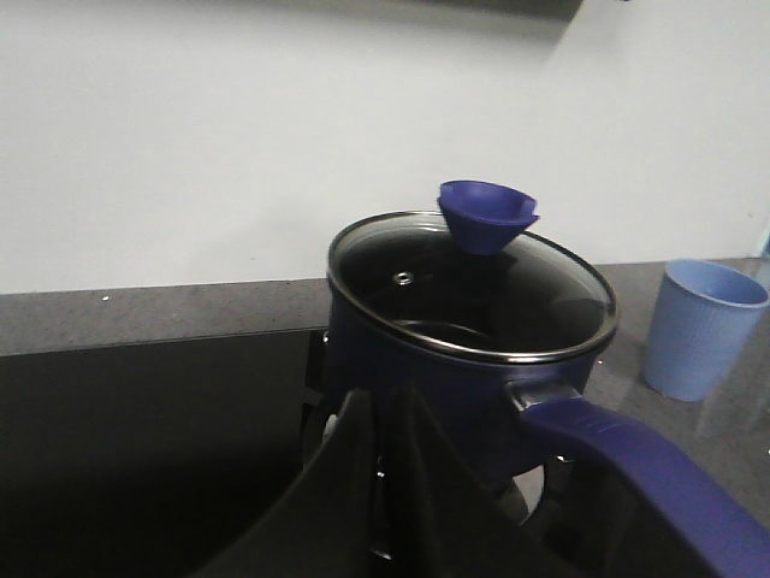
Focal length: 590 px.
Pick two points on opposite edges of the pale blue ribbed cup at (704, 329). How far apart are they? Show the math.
Real span ≈ 11.9 cm
Edge pixels: (684, 399), (723, 265)
Apparent span = sqrt((723 - 684)^2 + (399 - 265)^2) = 140 px
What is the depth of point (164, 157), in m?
0.51
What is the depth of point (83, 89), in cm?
46.4
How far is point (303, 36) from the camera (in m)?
0.50
